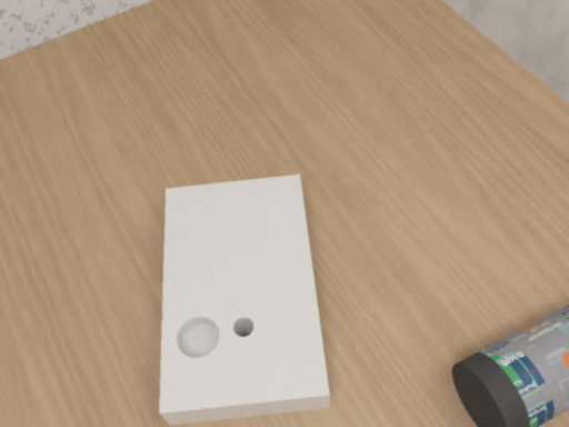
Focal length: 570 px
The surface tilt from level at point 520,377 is 3 deg.
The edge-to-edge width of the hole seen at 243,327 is 1.4 cm.
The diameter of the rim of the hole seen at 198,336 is 2.8 cm.
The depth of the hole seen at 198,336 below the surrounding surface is 1.4 cm.
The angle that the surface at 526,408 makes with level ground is 39 deg.
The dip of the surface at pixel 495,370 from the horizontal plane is 19 deg.
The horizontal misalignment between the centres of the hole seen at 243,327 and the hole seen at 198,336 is 3.0 cm.
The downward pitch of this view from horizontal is 56 deg.
